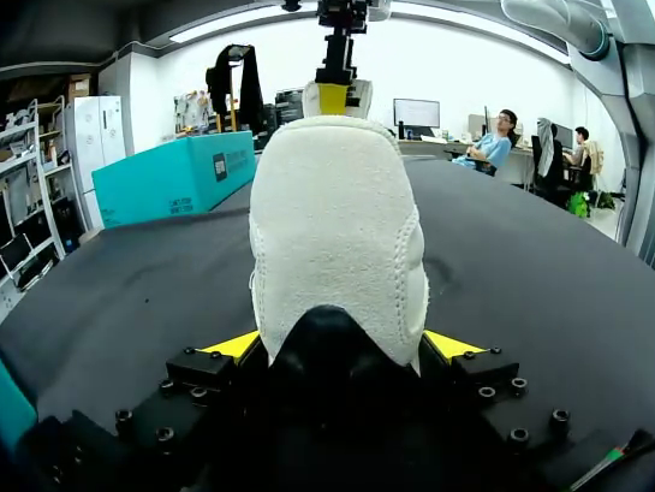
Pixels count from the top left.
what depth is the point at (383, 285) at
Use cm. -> About 7.8 cm.
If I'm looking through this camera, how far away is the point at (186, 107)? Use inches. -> About 109.6 in.
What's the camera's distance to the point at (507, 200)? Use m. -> About 0.372 m.
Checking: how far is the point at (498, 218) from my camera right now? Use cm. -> About 29.9 cm.
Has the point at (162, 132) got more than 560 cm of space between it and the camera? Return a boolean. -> False
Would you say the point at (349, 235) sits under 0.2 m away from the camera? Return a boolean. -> True
